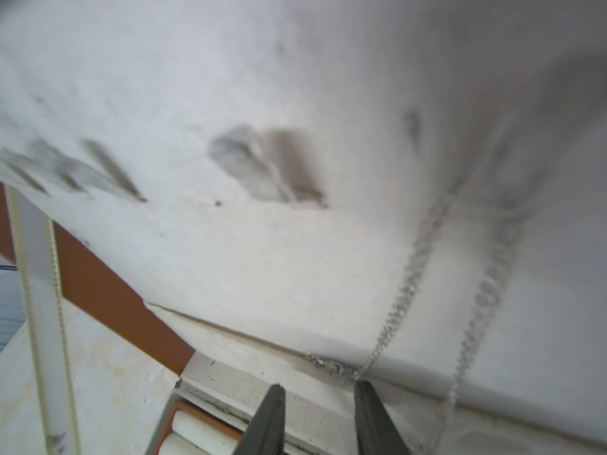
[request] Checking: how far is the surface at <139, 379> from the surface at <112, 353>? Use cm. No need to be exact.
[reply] 6 cm.
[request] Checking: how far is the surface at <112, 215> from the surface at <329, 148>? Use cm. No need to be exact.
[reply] 7 cm.
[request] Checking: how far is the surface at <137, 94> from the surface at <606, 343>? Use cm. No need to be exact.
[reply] 9 cm.
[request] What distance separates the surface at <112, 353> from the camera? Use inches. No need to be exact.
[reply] 11 in.
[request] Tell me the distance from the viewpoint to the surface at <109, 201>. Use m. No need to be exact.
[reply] 0.07 m.
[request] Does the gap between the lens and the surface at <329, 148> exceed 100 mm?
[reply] No.
